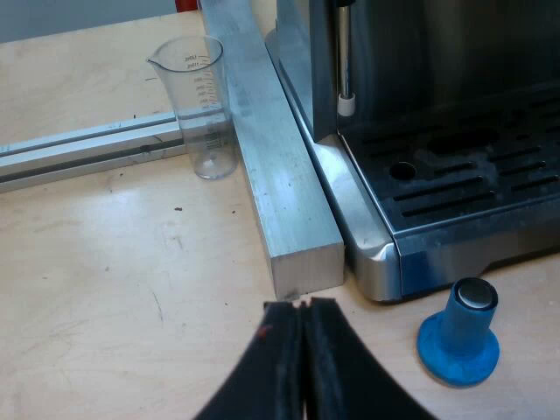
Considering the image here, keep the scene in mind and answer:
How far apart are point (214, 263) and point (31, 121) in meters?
0.291

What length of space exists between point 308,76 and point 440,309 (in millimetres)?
196

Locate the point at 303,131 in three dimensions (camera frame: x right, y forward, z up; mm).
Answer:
(13, 436, 75)

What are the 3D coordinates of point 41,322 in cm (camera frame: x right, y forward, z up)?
(-18.0, 39.3, -7.3)

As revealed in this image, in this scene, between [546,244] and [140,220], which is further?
[140,220]

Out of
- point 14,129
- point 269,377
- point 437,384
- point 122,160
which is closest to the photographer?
point 269,377

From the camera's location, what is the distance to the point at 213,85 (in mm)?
411

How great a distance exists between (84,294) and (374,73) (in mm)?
274

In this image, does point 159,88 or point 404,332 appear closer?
point 404,332

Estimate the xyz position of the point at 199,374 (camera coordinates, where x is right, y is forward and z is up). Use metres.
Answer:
(-0.059, 0.355, -0.101)

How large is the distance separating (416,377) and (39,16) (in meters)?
0.859

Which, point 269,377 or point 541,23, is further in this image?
point 541,23

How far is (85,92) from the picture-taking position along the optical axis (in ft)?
1.936

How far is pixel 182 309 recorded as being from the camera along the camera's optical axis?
0.391m

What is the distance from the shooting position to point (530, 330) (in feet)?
1.175

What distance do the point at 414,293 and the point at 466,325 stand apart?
3.21 inches

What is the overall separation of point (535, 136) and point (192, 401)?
311 millimetres

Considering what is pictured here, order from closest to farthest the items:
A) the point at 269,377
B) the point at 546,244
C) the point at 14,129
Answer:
1. the point at 269,377
2. the point at 546,244
3. the point at 14,129

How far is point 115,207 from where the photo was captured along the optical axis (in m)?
0.468

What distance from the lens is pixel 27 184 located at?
49.0 centimetres

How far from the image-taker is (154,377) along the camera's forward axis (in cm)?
35.7

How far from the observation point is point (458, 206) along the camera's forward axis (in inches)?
14.20

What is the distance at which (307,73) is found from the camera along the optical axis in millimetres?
402
